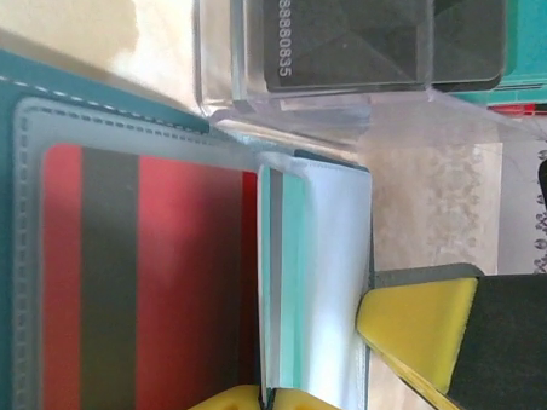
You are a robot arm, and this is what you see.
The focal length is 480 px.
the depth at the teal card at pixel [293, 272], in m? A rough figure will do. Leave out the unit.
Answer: 0.12
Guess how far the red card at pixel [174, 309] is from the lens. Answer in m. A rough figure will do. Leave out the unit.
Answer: 0.10
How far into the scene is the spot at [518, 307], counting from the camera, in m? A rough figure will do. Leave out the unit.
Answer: 0.14
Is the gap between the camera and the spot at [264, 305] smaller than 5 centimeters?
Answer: no
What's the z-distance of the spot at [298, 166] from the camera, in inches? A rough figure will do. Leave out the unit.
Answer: 5
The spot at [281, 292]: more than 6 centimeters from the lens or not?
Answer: yes
